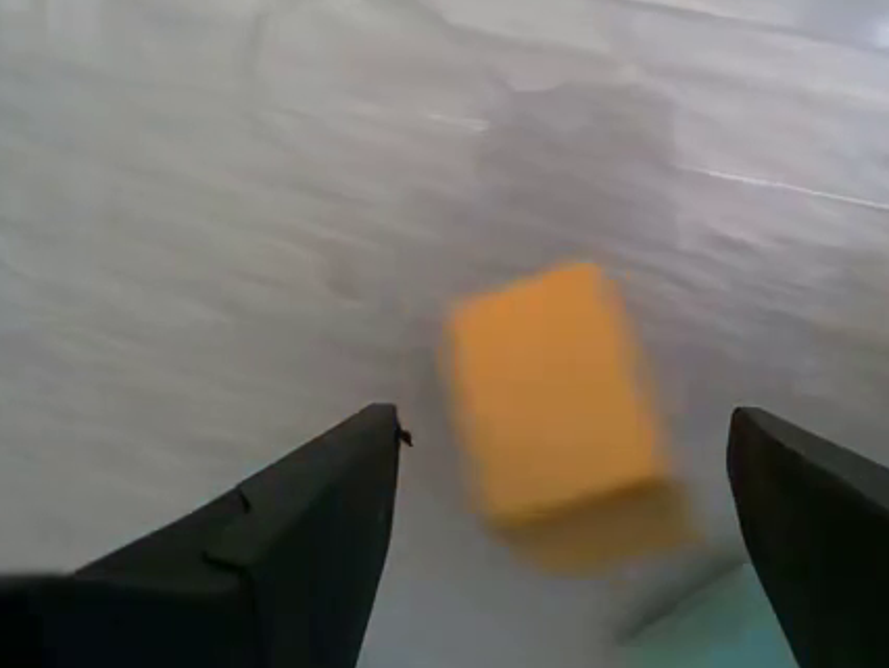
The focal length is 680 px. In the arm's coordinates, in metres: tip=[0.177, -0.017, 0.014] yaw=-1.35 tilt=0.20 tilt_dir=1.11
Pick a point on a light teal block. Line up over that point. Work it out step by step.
Light teal block: at (710, 652)
Where the gripper would land: (580, 381)
Error right in the picture ≈ 0.028 m
Error up in the picture ≈ -0.051 m
Picture right, in the arm's axes = (cos(yaw), sin(yaw)) = (cos(-1.35), sin(-1.35)) = (0.219, -0.976)
Picture up, in the arm's axes = (-sin(yaw), cos(yaw)) = (0.976, 0.219)
Move = error right · picture right + error up · picture up = 0.028 · (0.219, -0.976) + (-0.051) · (0.976, 0.219) = (-0.044, -0.038) m
Goal = tip + move = (0.177, -0.017) + (-0.044, -0.038) = (0.133, -0.055) m
Length of the move = √((-0.044)² + (-0.038)²) = 0.058 m
Lined up already (within 0.02 m)? 0.058 ≥ 0.02, so no
